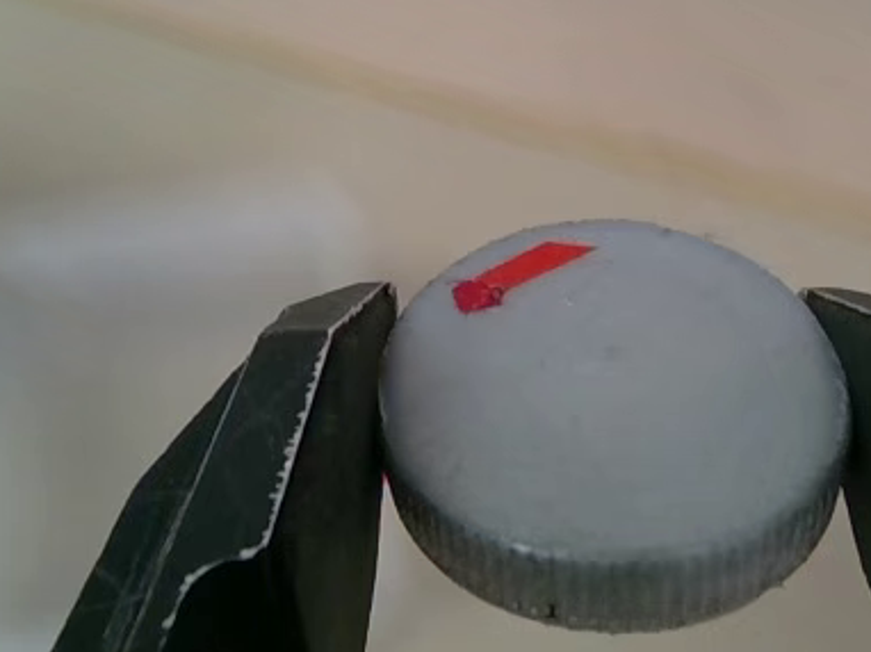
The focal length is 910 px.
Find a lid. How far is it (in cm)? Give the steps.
Location: (607, 413)
Edges: (384, 427), (849, 427)
Size in pixels = 849 - 384 = 465 px
Physical size: about 4.4 cm
Distance from the camera = focal length * physical size / size in pixels = 910 * 4.4 / 465 = 8.6 cm
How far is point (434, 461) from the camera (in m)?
0.081
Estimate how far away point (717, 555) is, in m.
0.074
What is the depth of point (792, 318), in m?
0.094
